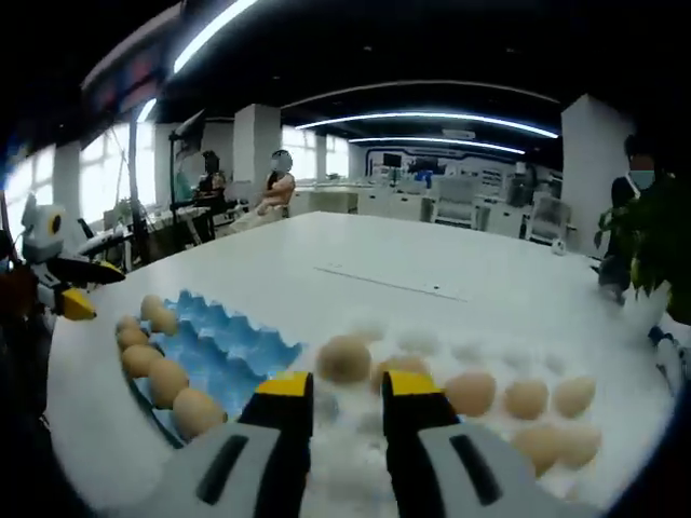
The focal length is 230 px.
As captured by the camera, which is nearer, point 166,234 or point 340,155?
point 166,234

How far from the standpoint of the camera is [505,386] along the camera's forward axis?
0.415ft

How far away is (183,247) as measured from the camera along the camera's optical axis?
5.684 feet

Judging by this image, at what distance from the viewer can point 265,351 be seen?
198 mm

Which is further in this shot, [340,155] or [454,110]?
[340,155]

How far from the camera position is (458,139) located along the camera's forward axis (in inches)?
192.23

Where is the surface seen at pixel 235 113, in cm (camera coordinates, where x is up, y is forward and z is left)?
(301.1, 330.0, 221.2)

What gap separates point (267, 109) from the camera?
3.358 m

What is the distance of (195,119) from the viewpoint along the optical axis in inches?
44.53

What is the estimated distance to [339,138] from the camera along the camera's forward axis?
593.8 cm

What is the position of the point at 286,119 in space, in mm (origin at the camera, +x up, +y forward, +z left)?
(3618, 4552, 1514)

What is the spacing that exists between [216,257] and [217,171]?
7.594ft

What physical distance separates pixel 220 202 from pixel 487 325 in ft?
8.829

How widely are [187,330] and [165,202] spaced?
4495 mm

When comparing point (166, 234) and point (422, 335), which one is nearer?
point (422, 335)

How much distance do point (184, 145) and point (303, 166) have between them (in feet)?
15.044

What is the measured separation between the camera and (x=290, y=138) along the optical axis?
494.0 cm

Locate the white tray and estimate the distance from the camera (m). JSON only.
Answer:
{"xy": [499, 419], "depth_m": 0.105}
